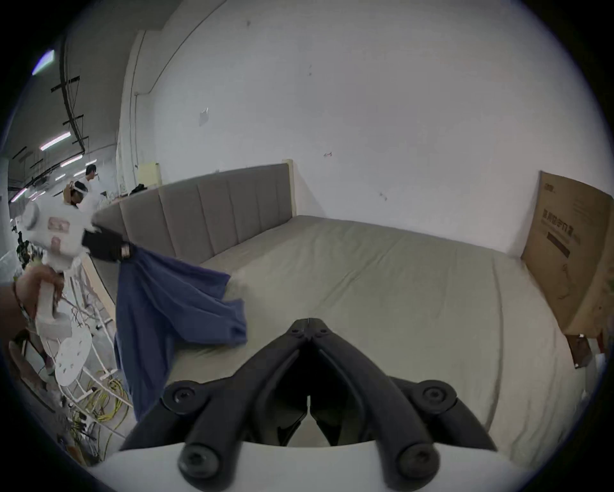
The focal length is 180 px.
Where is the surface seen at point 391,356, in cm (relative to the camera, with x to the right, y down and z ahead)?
(17.4, 22.6, 30.3)

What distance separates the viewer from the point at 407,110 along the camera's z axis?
0.64m

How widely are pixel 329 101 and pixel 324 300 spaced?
3.393 feet

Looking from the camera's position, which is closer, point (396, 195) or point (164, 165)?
point (396, 195)

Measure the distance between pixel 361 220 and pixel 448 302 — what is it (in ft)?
2.33

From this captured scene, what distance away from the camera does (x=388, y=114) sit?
27.62 inches

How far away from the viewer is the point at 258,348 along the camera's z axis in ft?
1.14

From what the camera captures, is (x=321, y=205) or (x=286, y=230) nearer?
(x=286, y=230)

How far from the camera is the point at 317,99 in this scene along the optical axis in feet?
2.77

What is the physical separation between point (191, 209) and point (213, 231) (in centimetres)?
14.5

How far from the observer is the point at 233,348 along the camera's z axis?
0.34m

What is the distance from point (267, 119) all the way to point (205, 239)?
0.95 metres

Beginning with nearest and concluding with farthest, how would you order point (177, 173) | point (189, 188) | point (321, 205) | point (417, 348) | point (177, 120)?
point (417, 348)
point (189, 188)
point (321, 205)
point (177, 120)
point (177, 173)

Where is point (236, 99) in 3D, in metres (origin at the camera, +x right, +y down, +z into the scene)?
(-0.587, -1.216, 1.113)

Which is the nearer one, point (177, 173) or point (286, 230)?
point (286, 230)

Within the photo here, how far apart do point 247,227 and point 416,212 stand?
88.9cm

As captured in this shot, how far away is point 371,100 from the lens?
70.6 cm

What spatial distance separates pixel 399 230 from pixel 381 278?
1.542 ft

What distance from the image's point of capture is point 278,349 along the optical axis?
0.249ft

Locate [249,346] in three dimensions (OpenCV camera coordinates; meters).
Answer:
(-0.127, 0.222, 0.353)

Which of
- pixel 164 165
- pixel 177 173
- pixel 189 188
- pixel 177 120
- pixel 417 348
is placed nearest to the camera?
pixel 417 348

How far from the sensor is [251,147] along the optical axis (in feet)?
4.08

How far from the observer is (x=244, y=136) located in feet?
4.04
